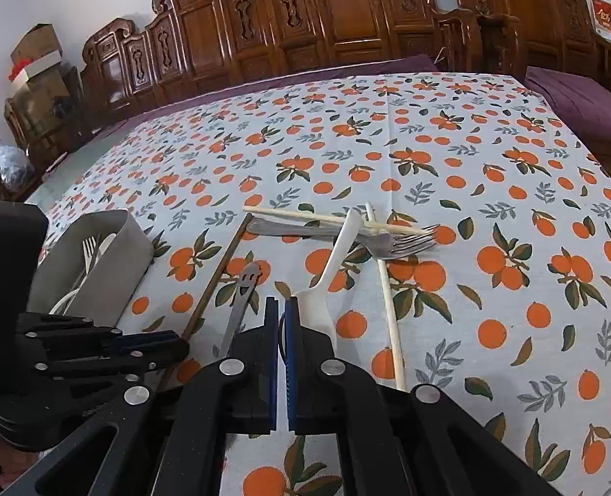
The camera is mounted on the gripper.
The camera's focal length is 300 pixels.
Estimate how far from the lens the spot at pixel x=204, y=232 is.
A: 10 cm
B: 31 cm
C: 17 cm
B
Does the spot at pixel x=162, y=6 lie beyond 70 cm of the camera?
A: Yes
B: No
A
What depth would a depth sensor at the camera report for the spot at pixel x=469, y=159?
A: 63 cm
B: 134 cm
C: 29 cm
C
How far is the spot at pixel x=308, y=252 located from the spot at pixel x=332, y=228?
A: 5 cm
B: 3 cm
B
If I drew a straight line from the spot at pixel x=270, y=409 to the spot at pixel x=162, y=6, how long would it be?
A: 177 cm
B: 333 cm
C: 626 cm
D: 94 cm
A
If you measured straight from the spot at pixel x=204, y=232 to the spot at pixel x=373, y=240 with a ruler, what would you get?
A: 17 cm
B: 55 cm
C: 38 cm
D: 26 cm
A
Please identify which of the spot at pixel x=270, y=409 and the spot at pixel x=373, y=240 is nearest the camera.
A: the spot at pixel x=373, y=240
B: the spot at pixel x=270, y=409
B
